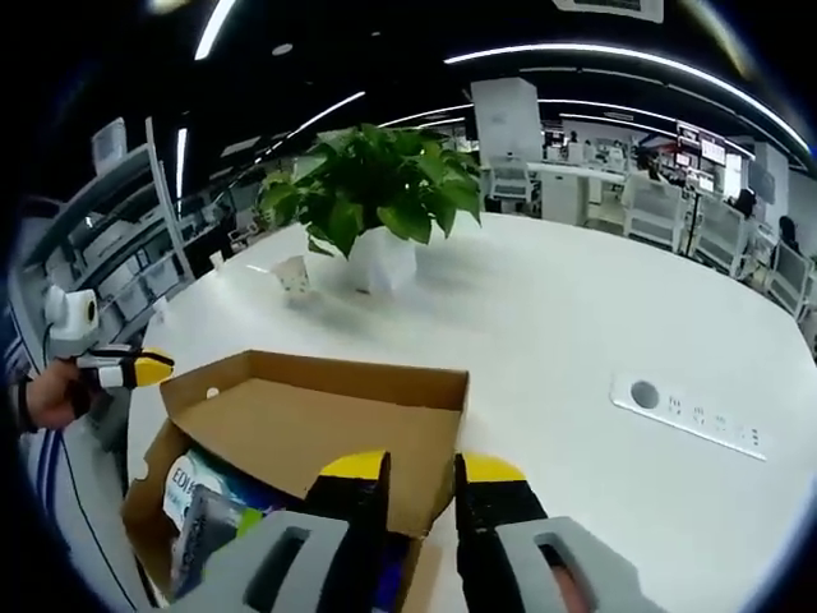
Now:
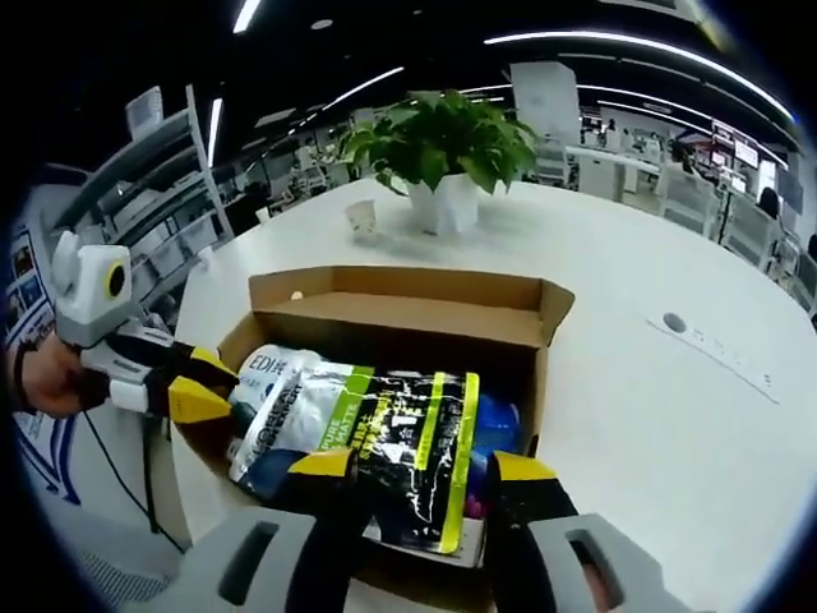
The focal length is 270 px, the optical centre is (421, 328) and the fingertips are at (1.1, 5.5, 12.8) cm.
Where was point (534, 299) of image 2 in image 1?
[456, 395]
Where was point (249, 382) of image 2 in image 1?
[173, 497]
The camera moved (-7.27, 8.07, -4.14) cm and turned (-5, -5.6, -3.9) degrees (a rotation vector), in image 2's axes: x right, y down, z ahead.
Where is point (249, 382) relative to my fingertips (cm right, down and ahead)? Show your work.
Match in image 1: (173, 497)
Lens distortion: too large to triangulate
Depth by eye ~ 21.1 cm
Right of the camera ~ -16.0 cm
Down from the camera ~ 5.0 cm
Offset = (right, down, depth) - fingertips = (-16.0, 5.0, 21.1) - (1.1, 5.5, 12.8) = (-17.1, -0.5, 8.3) cm
Between the fingers? no
